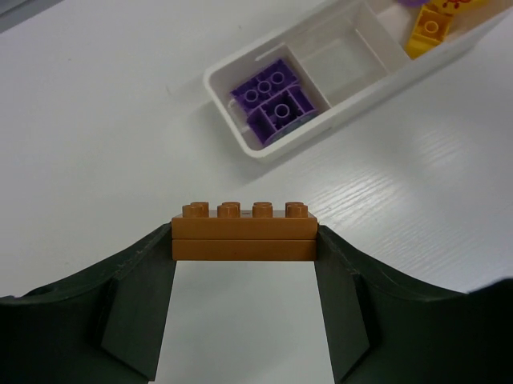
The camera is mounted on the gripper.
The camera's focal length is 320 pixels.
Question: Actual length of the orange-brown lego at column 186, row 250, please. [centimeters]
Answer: 6

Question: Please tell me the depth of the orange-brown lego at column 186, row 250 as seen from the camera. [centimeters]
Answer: 14

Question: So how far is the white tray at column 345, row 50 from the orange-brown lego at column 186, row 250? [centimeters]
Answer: 30

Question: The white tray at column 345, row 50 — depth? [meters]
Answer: 0.34

